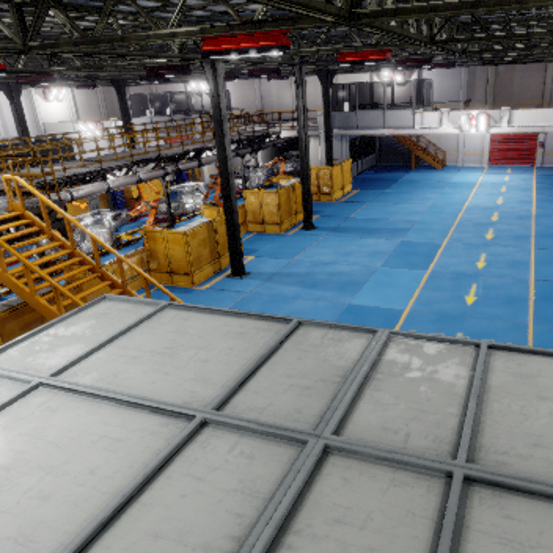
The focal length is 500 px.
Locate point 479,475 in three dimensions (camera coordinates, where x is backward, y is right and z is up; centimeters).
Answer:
(-326, 141, -137)

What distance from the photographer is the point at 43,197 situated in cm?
1442

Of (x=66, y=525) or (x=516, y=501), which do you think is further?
(x=66, y=525)

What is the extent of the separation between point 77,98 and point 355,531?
5568cm

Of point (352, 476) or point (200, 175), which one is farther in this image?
point (200, 175)

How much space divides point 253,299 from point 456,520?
15.7 m

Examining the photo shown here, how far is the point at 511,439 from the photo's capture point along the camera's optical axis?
365 centimetres

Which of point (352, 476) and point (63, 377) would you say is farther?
point (63, 377)

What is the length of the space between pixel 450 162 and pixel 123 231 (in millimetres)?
29472

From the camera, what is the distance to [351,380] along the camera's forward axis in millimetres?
4540

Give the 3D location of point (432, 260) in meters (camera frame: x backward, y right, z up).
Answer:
(-21.12, 6.79, 0.67)

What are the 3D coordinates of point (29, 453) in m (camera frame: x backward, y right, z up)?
(-4.12, -1.93, -1.41)

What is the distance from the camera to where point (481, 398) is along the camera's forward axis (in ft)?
13.7

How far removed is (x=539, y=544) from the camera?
109 inches

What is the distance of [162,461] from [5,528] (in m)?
1.04

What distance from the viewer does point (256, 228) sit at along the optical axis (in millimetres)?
27584

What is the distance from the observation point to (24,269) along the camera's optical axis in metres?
12.4

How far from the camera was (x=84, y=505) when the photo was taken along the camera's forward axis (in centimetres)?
351

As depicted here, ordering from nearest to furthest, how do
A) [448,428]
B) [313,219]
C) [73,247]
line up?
1. [448,428]
2. [73,247]
3. [313,219]

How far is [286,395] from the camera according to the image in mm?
4526

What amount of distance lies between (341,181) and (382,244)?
12124 millimetres

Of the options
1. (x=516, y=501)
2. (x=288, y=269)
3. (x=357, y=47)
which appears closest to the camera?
(x=516, y=501)

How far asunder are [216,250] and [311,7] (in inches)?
581
